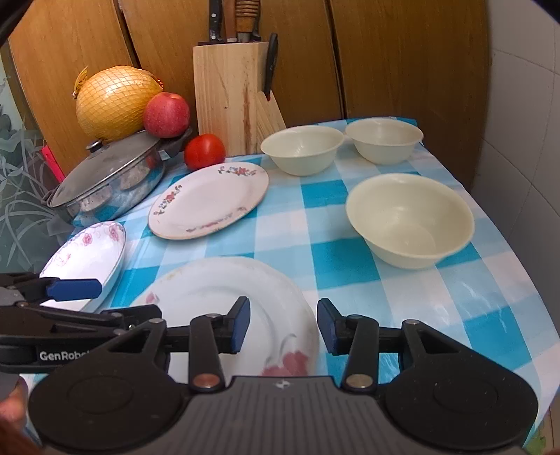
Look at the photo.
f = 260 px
what is distance of the spot at (173, 343) to the camera
In centimeters, please. Round it. approx. 8 cm
the spot at (160, 244) further than 50 cm from cam no
From the camera's point of view, is the spot at (177, 232) or the spot at (430, 72) farther away? the spot at (430, 72)
distance camera the spot at (170, 41)
In centimeters, please. Round it. approx. 35 cm
Please estimate how far the spot at (170, 41) lies from the spot at (128, 55). In centimeters, please. Round it. approx. 11 cm
How far back from the lens is the spot at (165, 161)? In centimeters, please. Round it. approx. 41 cm
How far into the scene is the spot at (128, 55), counting from the camera? In centimeters, please. Round it. approx. 36 cm
Can you estimate how far the spot at (177, 232) is from the spot at (160, 244)? In centimeters, please. Round it. approx. 4 cm
